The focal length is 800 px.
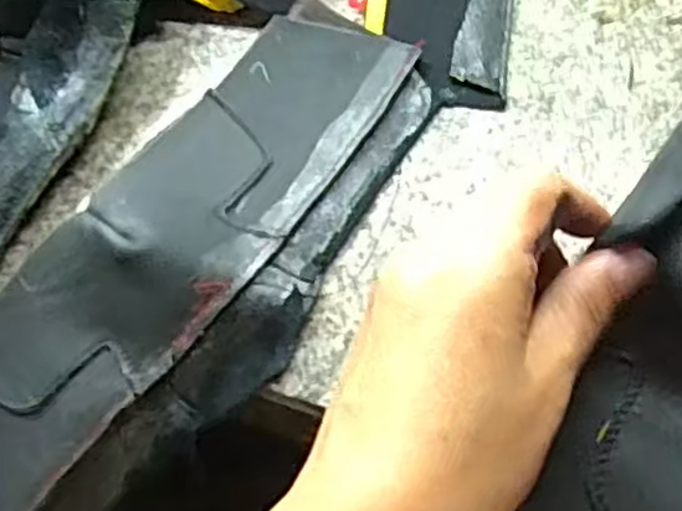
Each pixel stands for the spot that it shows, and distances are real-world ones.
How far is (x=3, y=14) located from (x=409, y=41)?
0.666 ft

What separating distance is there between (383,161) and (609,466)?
18.8 centimetres

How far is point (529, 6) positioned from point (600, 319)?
24.5 cm

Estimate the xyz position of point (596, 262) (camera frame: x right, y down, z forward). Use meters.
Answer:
(0.078, 0.002, 0.235)

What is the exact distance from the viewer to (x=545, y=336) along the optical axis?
22.3 cm

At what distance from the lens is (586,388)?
0.258 metres

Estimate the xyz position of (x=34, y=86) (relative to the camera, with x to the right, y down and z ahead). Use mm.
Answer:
(-142, -82, 409)

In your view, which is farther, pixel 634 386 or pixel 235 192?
pixel 235 192

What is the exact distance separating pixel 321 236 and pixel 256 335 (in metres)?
0.051

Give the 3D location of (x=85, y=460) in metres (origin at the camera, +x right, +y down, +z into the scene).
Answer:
(-0.097, 0.079, 0.349)

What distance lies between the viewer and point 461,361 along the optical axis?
206mm

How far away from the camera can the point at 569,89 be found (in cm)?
38.9

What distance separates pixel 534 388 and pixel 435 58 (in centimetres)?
23.1

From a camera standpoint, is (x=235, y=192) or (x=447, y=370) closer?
(x=447, y=370)

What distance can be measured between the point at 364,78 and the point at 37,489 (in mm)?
224

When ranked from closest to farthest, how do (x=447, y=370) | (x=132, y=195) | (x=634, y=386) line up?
(x=447, y=370)
(x=634, y=386)
(x=132, y=195)

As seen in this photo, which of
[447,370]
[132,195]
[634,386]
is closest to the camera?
[447,370]

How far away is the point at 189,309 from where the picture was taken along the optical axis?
0.346m

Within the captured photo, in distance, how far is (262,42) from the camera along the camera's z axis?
413 millimetres

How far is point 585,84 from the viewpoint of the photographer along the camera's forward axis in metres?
0.389

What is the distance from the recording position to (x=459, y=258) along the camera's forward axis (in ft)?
0.703

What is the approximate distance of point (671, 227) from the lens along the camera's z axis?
0.241m
